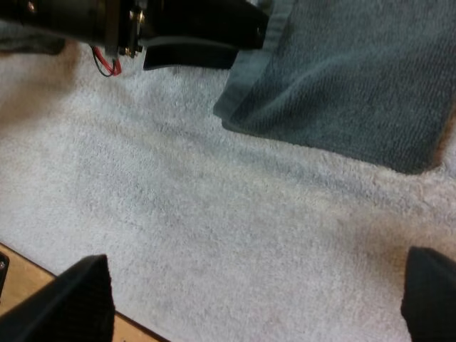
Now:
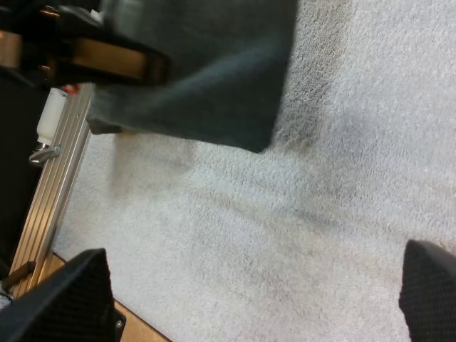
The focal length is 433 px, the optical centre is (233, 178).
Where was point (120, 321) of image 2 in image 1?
[2, 262]
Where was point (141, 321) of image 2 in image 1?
[26, 260]
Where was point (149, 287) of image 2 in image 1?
[33, 224]
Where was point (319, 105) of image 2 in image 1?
hidden
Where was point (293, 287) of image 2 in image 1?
[184, 211]
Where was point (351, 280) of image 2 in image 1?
[240, 199]
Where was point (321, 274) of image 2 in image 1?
[211, 196]
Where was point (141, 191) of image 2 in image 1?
[17, 120]
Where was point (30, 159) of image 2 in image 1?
out of view
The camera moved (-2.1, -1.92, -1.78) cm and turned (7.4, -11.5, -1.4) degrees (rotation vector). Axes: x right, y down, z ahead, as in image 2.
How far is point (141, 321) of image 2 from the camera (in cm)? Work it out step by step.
Same point in image 1: (26, 260)
Lens distortion: small
With the camera's turn undone = (26, 260) rotated by (-7.4, 11.5, 1.4) degrees = (118, 308)
Parallax in x = 118 − 141 = -23 px
Pixels from centre = 118 − 233 = -115 px
Depth = (focal length × move right − pixels from centre × move ahead) ÷ parallax = (433 × (-2.1) − (-115) × (-1.78)) ÷ (-23) = (-909.3 − 204.7) ÷ (-23) = -1114 ÷ (-23) = 48.4 cm
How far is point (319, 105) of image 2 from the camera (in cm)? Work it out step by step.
Same point in image 1: hidden, so can't triangulate
Depth by eye ≈ 39.2 cm
